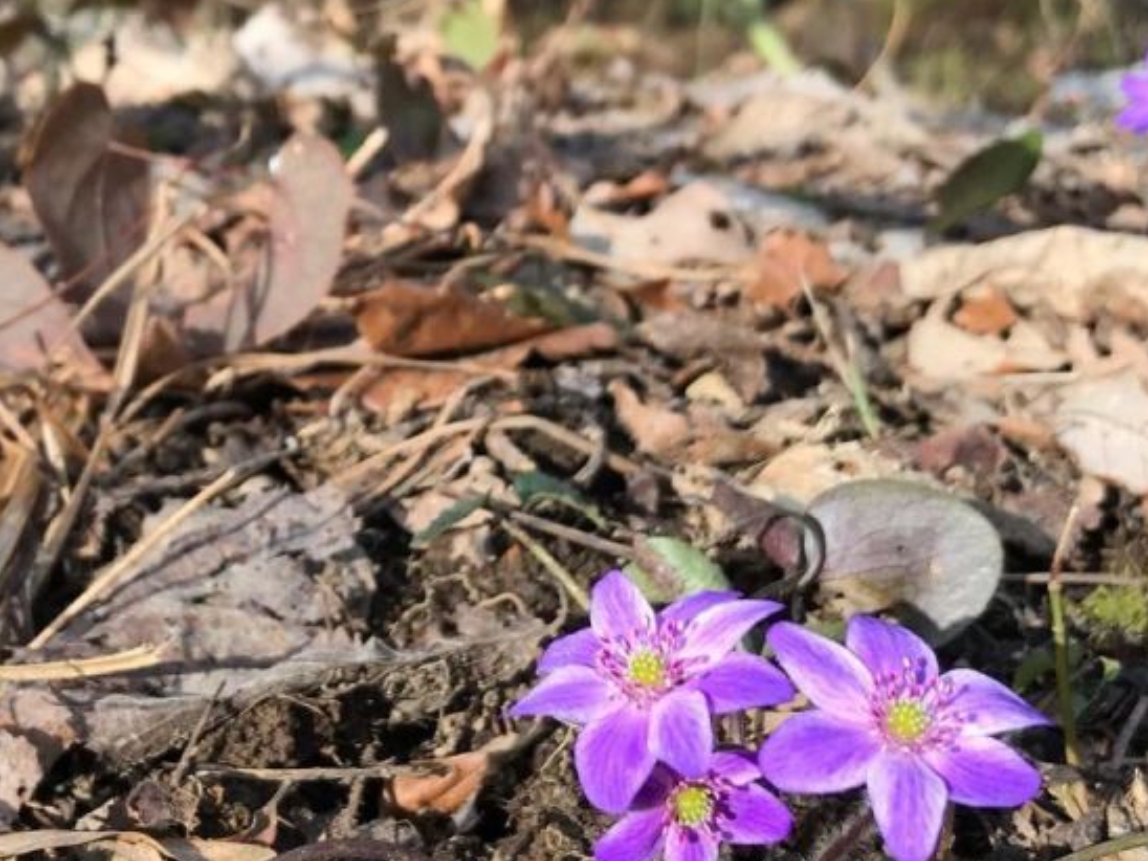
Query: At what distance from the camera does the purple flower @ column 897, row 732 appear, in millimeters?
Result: 187 mm
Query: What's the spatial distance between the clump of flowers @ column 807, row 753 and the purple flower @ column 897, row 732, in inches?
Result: 0.4 in
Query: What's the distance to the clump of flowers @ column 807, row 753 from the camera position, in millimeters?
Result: 184 mm
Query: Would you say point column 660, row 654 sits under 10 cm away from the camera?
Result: No
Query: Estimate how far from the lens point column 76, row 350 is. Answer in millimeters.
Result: 282 mm
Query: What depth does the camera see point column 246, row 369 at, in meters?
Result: 0.285 m
